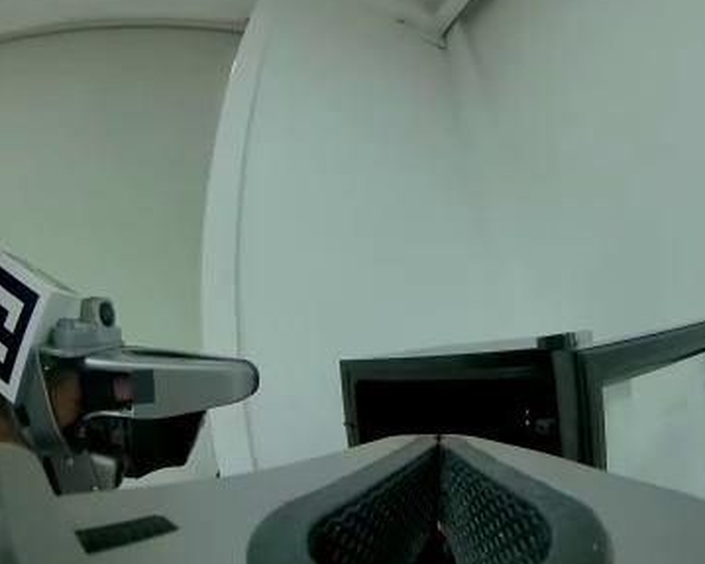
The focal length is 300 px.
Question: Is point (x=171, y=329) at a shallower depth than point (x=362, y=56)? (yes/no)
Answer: yes

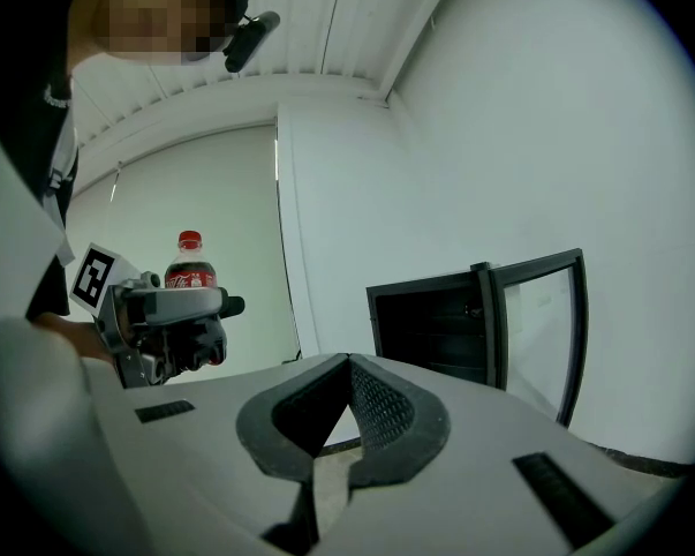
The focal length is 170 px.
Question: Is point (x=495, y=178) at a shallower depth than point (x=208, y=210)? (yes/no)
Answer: yes

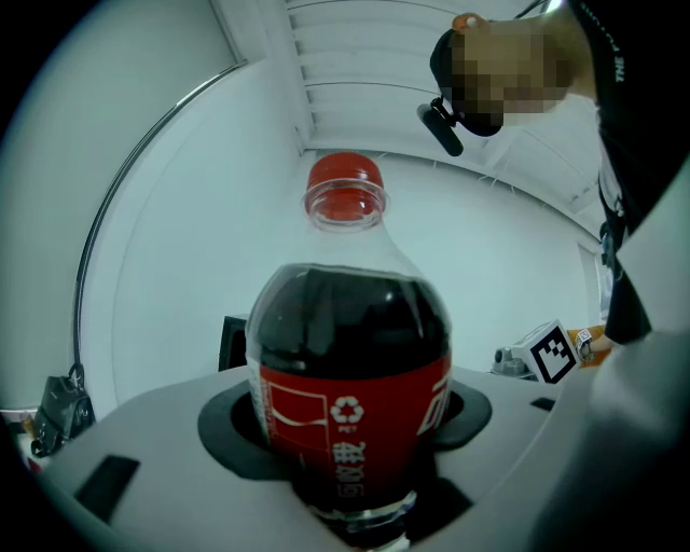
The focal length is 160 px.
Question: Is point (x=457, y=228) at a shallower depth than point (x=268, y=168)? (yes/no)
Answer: no

